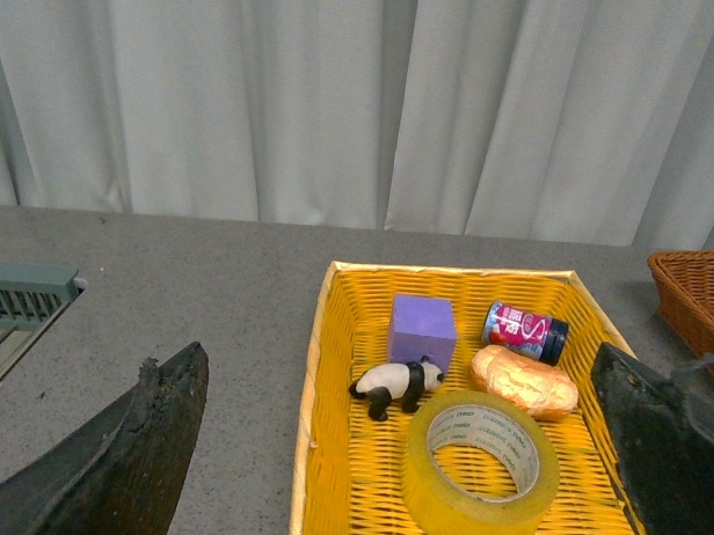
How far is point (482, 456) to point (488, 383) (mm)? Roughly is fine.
63
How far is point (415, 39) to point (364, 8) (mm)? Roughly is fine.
73
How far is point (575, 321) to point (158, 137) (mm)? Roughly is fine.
605
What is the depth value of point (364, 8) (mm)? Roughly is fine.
563
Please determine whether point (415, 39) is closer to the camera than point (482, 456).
nope
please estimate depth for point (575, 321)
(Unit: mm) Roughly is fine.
495
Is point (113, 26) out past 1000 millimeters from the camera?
nope
